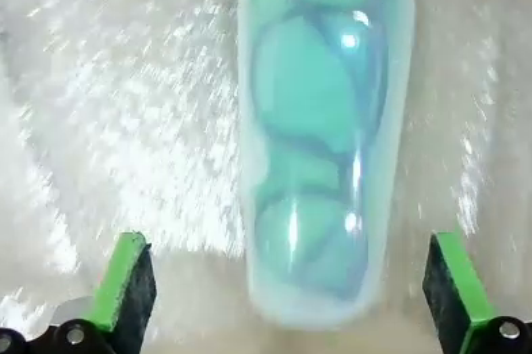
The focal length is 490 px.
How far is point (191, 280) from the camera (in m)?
0.233
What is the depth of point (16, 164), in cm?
19.5
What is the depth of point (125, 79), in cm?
18.6
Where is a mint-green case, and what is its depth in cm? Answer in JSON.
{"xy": [325, 138], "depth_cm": 18.0}
